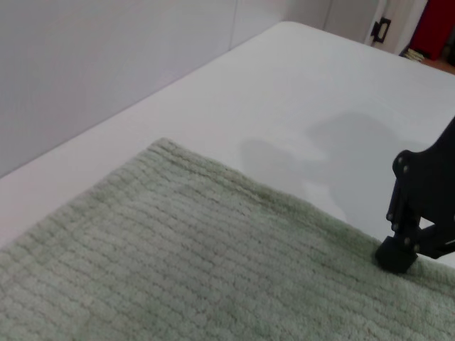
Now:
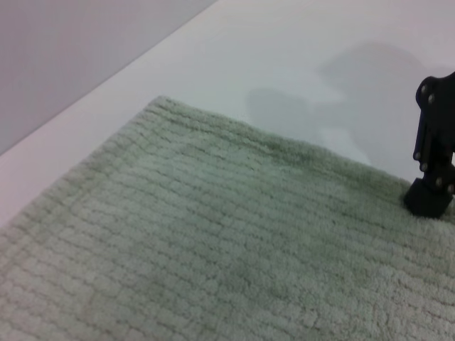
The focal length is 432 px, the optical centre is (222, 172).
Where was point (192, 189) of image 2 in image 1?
[187, 227]
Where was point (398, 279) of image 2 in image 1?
[368, 328]
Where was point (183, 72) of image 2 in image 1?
[184, 117]
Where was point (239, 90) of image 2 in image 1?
[234, 141]
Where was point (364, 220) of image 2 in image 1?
[341, 272]
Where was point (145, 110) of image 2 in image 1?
[148, 149]
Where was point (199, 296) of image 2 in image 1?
[189, 328]
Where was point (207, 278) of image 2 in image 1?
[197, 312]
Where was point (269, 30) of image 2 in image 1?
[264, 90]
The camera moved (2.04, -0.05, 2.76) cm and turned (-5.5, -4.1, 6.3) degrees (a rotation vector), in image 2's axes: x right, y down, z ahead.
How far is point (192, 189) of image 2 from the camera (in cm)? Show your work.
Match in image 1: (187, 227)
Lens distortion: small
Corrected for the turn = (187, 227) rotated by (5.5, 4.1, -6.3) degrees = (222, 187)
Disparity in x = 222 - 192 = 30 px
Pixels from centre = 222 - 222 = 0 px
Depth = (focal length * move right - pixels from centre * move ahead) / disparity = (432 * 2.04 - 0 * 2.76) / 30 = (881.28 - 0) / 30 = 881.28 / 30 = 29.4 cm
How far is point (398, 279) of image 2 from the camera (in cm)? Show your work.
Match in image 1: (368, 328)
Lens distortion: small
Corrected for the turn = (368, 328) rotated by (5.5, 4.1, -6.3) degrees = (413, 268)
Disparity in x = 413 - 398 = 15 px
Pixels from centre = 413 - 222 = 191 px
Depth = (focal length * move right - pixels from centre * move ahead) / disparity = (432 * 2.04 - 191 * 2.76) / 15 = (881.28 - 527.16) / 15 = 354.12 / 15 = 23.6 cm
